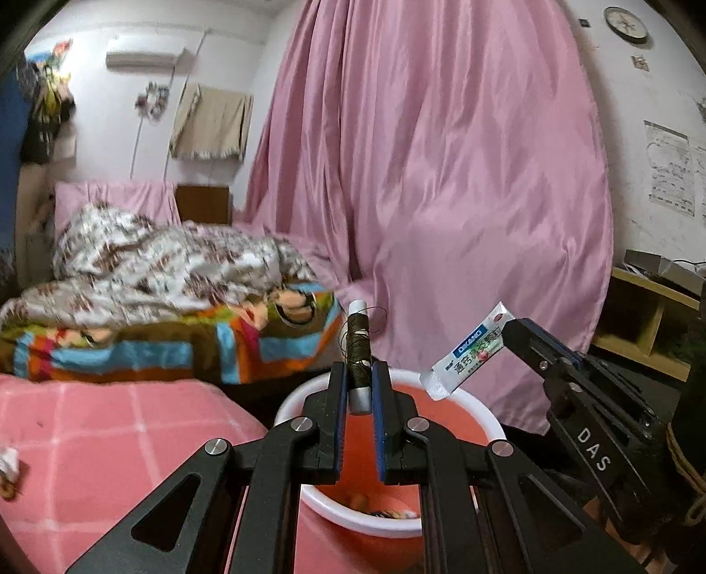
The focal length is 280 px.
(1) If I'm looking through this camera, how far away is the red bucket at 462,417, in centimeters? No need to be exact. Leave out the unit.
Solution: 34
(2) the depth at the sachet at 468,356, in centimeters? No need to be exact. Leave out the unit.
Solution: 16
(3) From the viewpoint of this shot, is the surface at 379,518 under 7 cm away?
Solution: no
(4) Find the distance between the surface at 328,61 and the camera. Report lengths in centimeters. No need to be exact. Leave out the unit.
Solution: 111
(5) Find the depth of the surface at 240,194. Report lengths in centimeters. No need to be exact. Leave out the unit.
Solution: 233
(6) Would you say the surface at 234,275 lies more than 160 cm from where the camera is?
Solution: no
